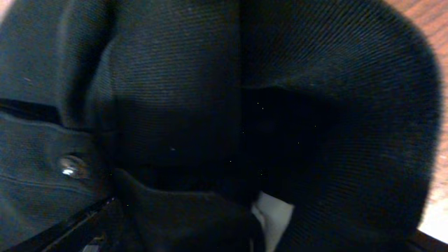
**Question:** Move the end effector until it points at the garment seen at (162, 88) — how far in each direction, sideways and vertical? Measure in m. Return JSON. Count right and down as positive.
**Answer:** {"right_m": -0.023, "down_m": -0.048}

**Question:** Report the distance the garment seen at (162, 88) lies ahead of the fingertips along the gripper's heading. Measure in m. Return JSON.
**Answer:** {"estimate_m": 0.011}

